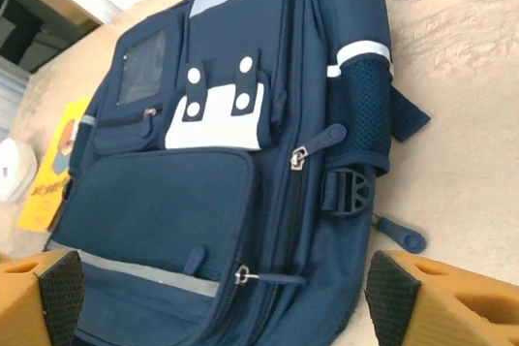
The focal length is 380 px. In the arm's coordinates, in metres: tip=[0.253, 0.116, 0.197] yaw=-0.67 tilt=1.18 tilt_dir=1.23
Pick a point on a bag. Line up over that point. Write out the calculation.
Bag: pixel (231, 147)
Spot straight below the gripper: (426, 337)
Gap right in the picture: about -0.095 m
Gap up in the picture: about 0.134 m
Picture right, in the arm's axes = (cos(yaw), sin(yaw)) = (cos(-0.67), sin(-0.67)) = (0.784, -0.621)
Picture up, in the arm's axes = (-sin(yaw), cos(yaw)) = (0.621, 0.784)
Move = gap right * picture right + gap up * picture up = -0.095 * (0.784, -0.621) + 0.134 * (0.621, 0.784) = (0.009, 0.164) m
New position = tip + move = (0.253, 0.116) + (0.009, 0.164) = (0.262, 0.280) m
Length of the move = sqrt(0.009^2 + 0.164^2) = 0.164 m
Lined up already (within 0.02 m)? 0.164 >= 0.02, so no
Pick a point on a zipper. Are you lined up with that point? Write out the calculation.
Zipper: pixel (150, 112)
Spot straight below the gripper: (426, 337)
Gap right in the picture: about -0.198 m
Gap up in the picture: about 0.213 m
Picture right, in the arm's axes = (cos(yaw), sin(yaw)) = (cos(-0.67), sin(-0.67)) = (0.784, -0.621)
Picture up, in the arm's axes = (-sin(yaw), cos(yaw)) = (0.621, 0.784)
Move = gap right * picture right + gap up * picture up = -0.198 * (0.784, -0.621) + 0.213 * (0.621, 0.784) = (-0.023, 0.290) m
New position = tip + move = (0.253, 0.116) + (-0.023, 0.290) = (0.230, 0.406) m
Length of the move = sqrt((-0.023)^2 + 0.290^2) = 0.291 m
Lined up (within 0.02 m)? 0.291 >= 0.02, so no
